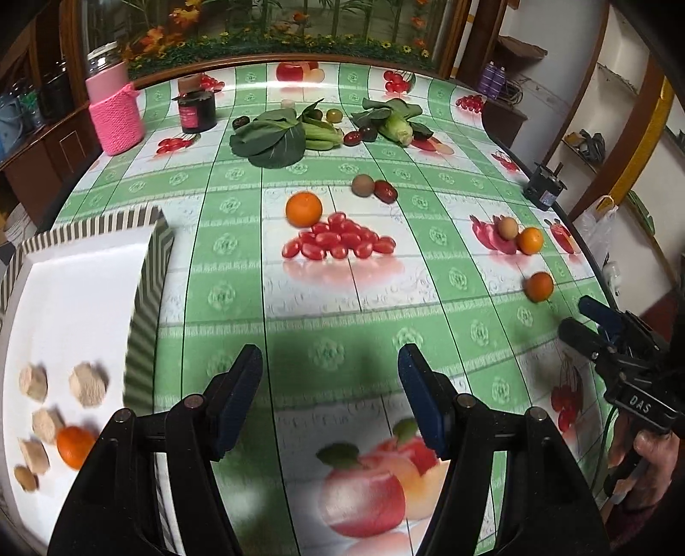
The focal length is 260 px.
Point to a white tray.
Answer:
(64,299)

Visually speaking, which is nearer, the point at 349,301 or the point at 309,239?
the point at 349,301

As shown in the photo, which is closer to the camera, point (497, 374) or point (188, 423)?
point (188, 423)

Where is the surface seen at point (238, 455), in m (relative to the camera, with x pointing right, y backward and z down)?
(-0.053, -0.121, 0.101)

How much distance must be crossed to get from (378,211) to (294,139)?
128 millimetres

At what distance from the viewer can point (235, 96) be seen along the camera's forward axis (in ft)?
1.235

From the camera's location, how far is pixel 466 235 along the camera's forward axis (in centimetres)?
24.9

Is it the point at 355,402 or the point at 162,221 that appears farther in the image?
the point at 162,221

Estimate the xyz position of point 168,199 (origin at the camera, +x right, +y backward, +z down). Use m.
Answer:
(-0.167, -0.227, -0.084)

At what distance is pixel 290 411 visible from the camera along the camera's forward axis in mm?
142

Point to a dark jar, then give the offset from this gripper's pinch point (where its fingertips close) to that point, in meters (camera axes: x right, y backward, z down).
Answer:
(197, 110), offset (-0.187, -0.150, -0.275)

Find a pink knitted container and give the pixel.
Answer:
[116, 115]

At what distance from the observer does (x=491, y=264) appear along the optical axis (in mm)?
232

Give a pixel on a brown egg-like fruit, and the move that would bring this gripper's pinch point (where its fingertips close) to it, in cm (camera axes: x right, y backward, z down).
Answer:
[508,228], offset (20.2, -11.4, -9.3)

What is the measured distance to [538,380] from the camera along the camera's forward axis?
16.5 centimetres

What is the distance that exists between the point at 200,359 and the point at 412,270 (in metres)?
0.175

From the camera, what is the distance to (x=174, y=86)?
1.117ft

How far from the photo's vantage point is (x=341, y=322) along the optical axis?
0.589 feet

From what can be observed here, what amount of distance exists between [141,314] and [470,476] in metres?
0.175

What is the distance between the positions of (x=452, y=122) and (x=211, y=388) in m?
0.612

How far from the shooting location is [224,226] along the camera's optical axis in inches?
8.43
